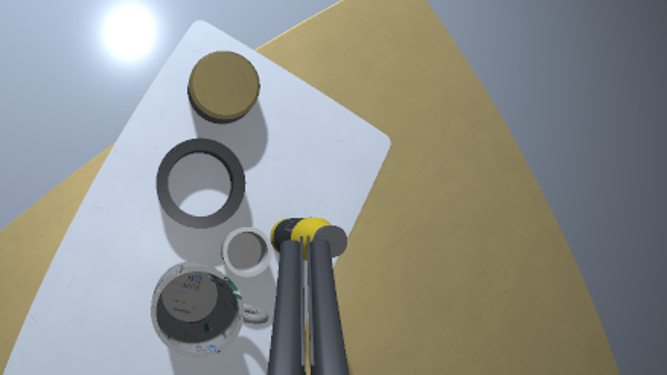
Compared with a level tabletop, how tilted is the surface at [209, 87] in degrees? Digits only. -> 0
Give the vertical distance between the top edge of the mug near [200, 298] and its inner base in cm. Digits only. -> 11.2
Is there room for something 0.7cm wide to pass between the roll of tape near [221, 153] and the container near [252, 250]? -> Yes
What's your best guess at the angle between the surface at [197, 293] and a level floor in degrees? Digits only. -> 0
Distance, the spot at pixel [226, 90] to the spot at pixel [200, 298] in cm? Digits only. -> 24.5
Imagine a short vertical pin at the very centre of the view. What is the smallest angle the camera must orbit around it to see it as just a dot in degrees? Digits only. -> 23
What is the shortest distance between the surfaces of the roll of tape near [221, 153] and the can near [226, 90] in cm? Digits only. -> 2.4
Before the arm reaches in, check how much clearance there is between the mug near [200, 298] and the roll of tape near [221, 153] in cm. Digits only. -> 3.8
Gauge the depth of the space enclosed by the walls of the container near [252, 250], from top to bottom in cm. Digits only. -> 2.6
